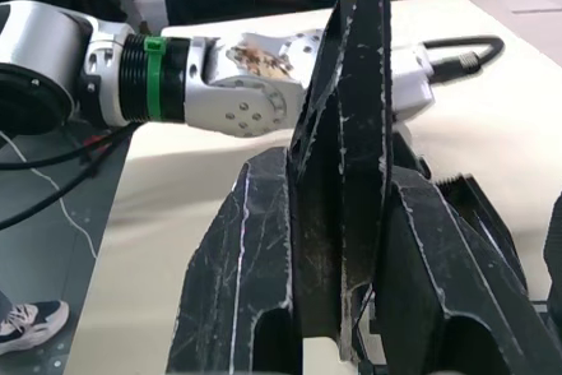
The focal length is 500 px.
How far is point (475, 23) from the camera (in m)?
0.569
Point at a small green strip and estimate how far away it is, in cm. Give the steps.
Position in the image: (156, 44)
Edge pixels: (155, 37), (155, 120)
Apparent size = 120 - 37 = 83 px
Real size ≈ 5.1 cm
Distance from the camera = focal length · real size / apparent size = 500 · 5.1 / 83 = 30.7 cm
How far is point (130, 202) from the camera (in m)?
0.347
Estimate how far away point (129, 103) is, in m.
0.302
